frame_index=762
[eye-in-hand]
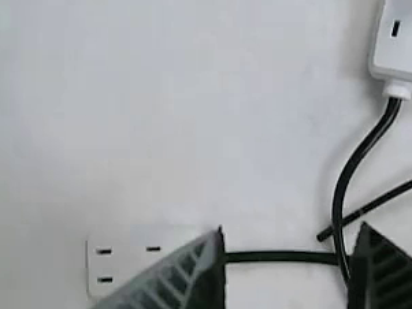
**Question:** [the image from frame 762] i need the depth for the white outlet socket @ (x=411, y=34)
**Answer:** About 9.3 in

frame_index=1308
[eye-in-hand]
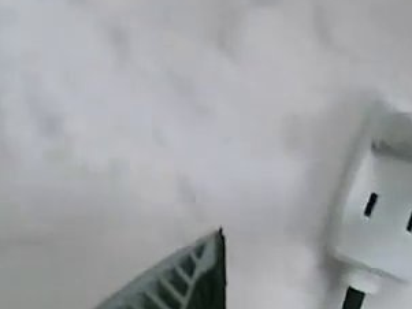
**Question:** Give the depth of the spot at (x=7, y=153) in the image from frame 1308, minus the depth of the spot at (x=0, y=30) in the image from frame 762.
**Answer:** -4.2 in

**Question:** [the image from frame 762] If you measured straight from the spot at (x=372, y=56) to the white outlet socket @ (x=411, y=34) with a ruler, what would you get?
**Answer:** About 0.7 in

